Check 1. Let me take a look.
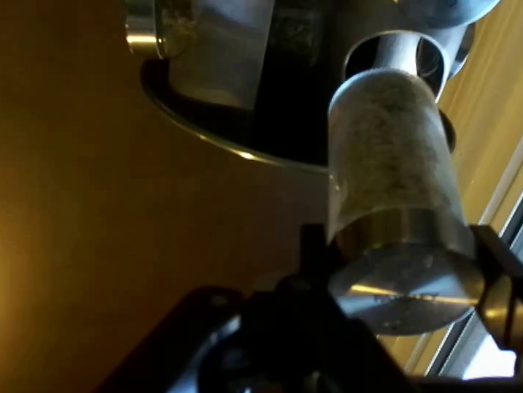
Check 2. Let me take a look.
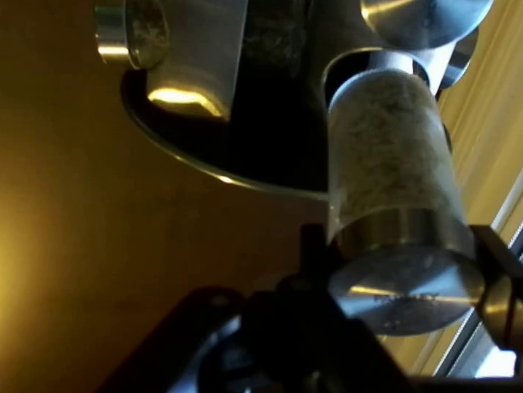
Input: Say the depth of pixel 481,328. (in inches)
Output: 20.2 inches
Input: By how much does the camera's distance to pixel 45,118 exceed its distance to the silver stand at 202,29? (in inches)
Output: 11.9 inches
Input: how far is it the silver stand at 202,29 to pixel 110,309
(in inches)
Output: 21.6 inches
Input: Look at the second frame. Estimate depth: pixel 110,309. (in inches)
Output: 27.5 inches
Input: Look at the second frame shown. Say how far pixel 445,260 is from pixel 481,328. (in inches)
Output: 16.9 inches
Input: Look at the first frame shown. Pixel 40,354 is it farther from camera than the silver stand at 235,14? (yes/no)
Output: yes
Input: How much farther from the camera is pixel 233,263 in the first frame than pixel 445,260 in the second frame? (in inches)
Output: 20.8 inches
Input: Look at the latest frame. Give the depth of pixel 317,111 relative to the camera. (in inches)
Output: 9.6 inches
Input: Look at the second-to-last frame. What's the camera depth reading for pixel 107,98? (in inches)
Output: 20.3 inches
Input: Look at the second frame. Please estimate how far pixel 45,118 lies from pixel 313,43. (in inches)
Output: 14.6 inches
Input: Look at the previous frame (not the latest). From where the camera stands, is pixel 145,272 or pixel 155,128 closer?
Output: pixel 155,128
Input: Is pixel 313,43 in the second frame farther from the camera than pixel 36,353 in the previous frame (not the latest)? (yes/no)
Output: no
